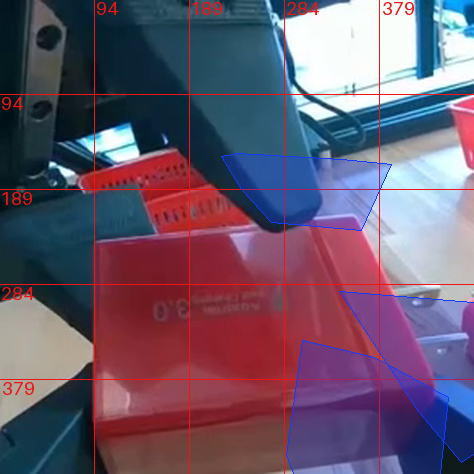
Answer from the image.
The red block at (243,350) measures 5 cm across.
